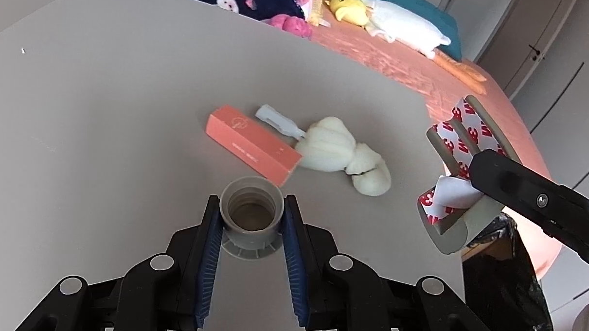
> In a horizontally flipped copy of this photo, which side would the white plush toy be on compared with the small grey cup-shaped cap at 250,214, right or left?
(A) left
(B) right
(A) left
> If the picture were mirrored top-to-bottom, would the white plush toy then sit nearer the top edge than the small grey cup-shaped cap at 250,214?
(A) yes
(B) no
(B) no
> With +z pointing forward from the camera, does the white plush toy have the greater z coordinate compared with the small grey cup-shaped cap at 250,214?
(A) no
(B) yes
(B) yes
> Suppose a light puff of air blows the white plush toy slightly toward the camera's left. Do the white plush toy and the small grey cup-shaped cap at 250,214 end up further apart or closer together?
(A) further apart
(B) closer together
(B) closer together
